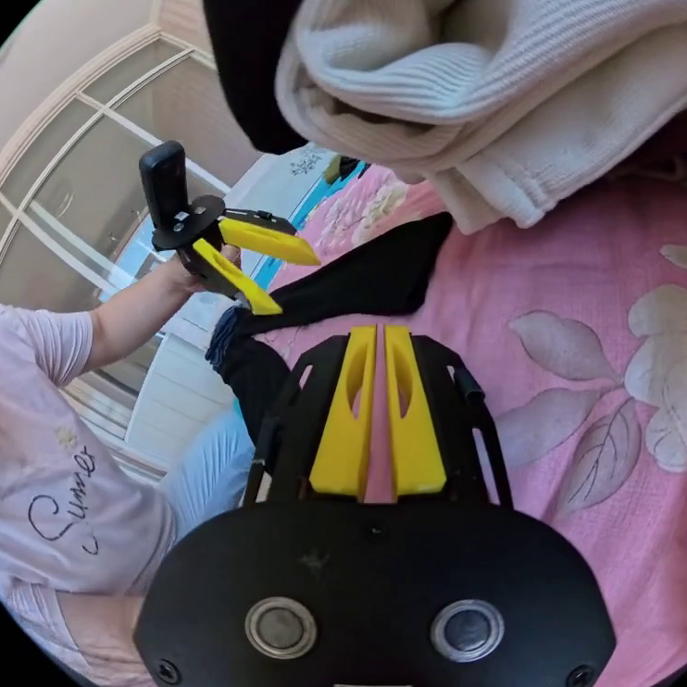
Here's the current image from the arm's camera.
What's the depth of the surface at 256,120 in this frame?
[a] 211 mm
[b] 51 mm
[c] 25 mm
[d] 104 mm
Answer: [d] 104 mm
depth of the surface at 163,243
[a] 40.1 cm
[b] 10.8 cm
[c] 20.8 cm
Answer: [c] 20.8 cm
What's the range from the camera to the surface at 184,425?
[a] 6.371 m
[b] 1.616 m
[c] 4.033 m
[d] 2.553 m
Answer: [b] 1.616 m
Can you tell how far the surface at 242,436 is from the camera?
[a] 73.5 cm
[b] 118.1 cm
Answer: [a] 73.5 cm
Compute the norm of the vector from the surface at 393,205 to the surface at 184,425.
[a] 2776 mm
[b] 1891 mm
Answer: [b] 1891 mm
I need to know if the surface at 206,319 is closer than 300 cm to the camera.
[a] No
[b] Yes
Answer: [b] Yes
